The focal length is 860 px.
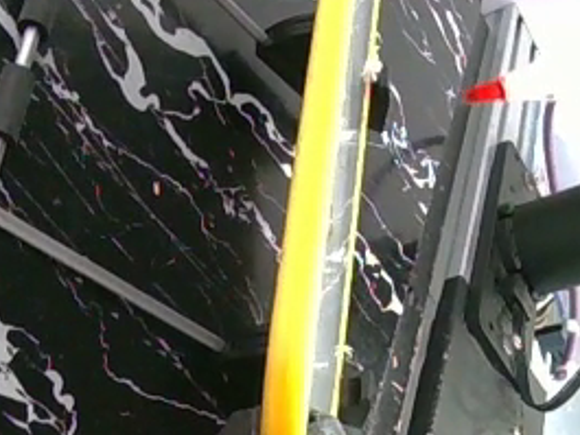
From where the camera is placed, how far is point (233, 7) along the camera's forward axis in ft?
1.281

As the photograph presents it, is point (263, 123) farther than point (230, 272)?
Yes

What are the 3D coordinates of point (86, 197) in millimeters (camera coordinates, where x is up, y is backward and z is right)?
(6, -281, -66)

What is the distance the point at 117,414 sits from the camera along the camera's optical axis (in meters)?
0.260

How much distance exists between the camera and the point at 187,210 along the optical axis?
0.322 metres

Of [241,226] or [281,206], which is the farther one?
[281,206]

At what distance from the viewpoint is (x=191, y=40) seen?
36.1 cm

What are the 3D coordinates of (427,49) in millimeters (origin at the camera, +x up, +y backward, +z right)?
(111, -586, 92)

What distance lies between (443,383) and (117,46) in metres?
0.243

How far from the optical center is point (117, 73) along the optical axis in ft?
1.033

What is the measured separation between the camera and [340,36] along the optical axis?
5.26 inches

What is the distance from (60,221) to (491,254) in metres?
0.335

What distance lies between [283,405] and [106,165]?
203 millimetres

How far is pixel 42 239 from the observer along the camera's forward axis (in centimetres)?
25.9

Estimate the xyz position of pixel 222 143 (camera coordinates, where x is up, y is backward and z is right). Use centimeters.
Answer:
(2.9, -35.5, -2.8)

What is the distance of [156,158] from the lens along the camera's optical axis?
0.317 metres

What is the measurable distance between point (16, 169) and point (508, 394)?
351 millimetres

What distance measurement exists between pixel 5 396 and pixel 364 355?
0.201 m

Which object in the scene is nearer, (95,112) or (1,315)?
(1,315)

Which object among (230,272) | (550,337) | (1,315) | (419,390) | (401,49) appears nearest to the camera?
(1,315)

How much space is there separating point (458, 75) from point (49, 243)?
423 millimetres

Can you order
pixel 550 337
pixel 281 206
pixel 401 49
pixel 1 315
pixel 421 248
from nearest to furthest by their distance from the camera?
pixel 1 315
pixel 281 206
pixel 421 248
pixel 401 49
pixel 550 337

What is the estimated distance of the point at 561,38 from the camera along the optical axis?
82.4 cm
